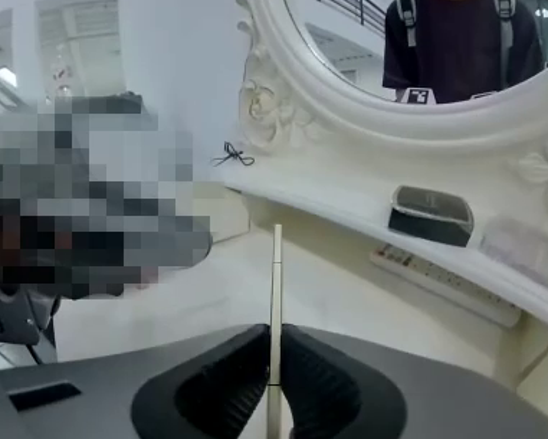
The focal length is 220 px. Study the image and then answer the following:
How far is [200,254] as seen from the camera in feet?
0.425

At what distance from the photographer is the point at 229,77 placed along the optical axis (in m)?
0.417

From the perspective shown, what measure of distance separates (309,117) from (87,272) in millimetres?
328

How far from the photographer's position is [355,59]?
11.526ft

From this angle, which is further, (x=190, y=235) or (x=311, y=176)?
(x=311, y=176)

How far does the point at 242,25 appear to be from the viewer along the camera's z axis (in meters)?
0.323

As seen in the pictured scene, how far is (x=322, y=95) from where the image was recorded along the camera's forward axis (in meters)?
0.268

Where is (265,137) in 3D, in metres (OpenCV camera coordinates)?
(-0.017, -0.156, 0.398)

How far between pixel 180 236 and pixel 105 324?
0.662 feet

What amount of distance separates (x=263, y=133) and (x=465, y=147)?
32.3 centimetres

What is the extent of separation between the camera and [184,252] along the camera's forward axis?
0.121 meters

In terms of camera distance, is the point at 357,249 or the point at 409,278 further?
the point at 357,249

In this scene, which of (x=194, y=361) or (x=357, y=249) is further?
(x=357, y=249)

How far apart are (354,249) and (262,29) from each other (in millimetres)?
384

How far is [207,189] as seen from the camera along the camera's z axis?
338 mm

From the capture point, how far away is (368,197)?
22.0cm

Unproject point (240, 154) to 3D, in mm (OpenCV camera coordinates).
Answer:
(-66, -129, 418)

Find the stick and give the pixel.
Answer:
(276,294)
